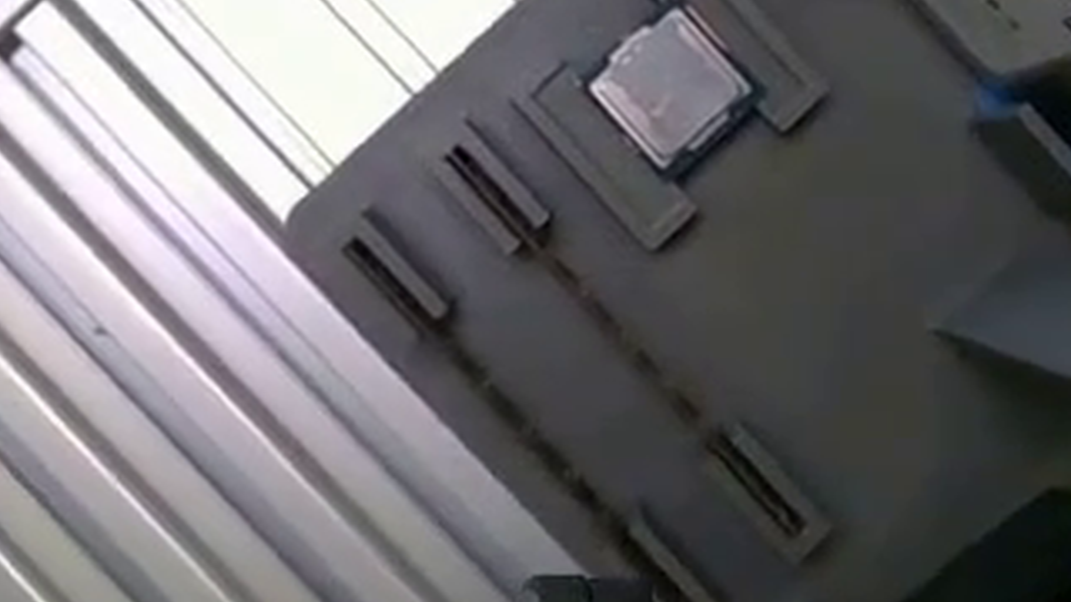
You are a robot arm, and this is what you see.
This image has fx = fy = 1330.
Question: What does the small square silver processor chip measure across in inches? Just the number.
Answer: 1.3

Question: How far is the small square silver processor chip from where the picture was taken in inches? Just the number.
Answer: 13.8

